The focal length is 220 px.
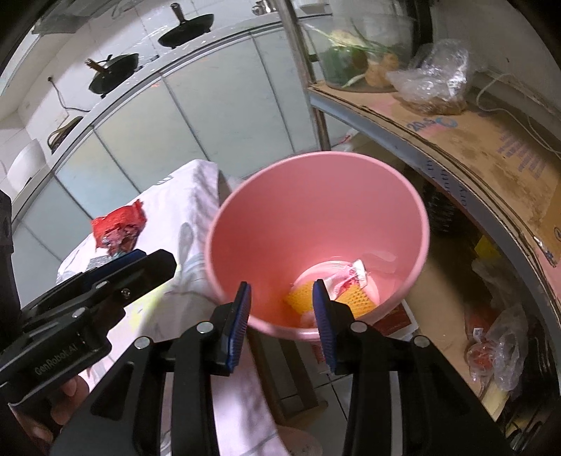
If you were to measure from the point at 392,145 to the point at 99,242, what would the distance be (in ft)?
1.595

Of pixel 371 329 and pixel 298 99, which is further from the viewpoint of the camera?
pixel 298 99

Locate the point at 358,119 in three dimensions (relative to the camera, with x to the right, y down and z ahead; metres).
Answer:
(0.124, -0.180, 0.300)

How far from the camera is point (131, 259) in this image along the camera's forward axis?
136 mm

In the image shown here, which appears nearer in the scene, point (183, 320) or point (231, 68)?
point (183, 320)

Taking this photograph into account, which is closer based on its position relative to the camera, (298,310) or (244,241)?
(244,241)

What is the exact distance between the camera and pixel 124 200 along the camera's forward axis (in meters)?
0.905

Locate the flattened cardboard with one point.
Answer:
[466, 140]

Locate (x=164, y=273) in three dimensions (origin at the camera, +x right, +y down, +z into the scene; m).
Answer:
(-0.070, 0.025, 0.114)

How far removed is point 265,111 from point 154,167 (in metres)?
0.583

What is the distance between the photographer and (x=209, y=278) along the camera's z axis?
18.9cm

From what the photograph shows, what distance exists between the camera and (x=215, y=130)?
2.795ft

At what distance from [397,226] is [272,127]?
0.871 m

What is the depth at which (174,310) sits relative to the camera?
0.192 m

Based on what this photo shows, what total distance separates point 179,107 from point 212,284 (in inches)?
33.92

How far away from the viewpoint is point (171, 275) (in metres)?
0.118

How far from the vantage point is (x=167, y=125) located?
75.6 cm

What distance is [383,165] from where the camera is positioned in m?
0.216
